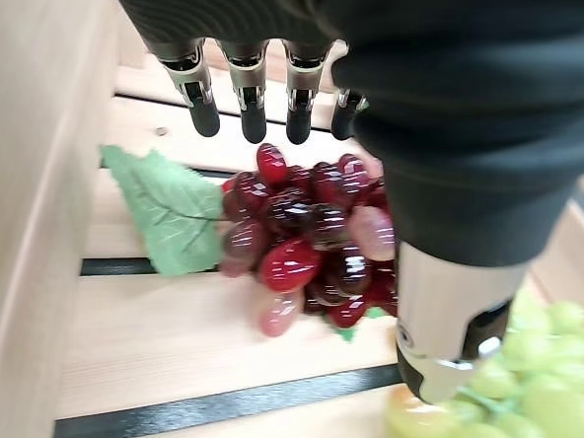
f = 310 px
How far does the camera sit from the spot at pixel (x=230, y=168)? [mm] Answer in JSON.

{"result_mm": 244}

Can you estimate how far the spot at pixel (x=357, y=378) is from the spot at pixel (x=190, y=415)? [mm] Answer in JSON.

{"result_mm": 93}

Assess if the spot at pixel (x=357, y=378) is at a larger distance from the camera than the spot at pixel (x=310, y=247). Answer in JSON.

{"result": true}

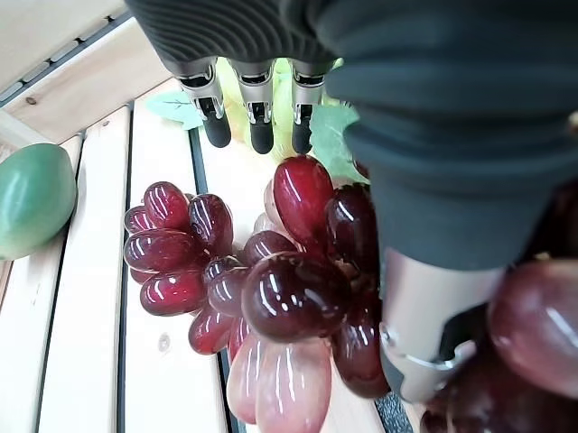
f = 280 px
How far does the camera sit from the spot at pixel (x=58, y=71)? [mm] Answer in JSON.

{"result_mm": 269}

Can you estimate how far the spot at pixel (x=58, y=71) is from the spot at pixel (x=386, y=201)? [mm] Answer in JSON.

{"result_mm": 355}

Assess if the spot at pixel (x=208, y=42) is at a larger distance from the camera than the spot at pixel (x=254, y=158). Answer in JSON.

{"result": false}

